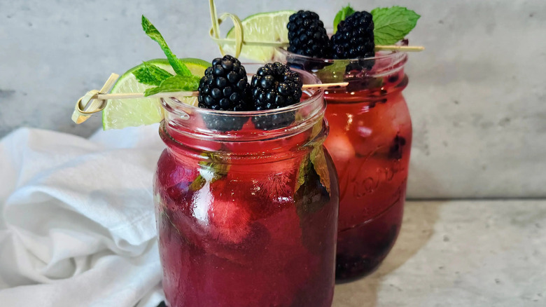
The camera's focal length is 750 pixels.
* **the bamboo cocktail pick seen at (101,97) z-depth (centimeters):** 31.0
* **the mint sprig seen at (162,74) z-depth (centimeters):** 33.2
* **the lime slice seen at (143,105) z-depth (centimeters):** 37.2
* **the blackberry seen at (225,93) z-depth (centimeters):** 31.1
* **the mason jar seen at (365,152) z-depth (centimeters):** 39.6
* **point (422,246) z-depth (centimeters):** 47.1
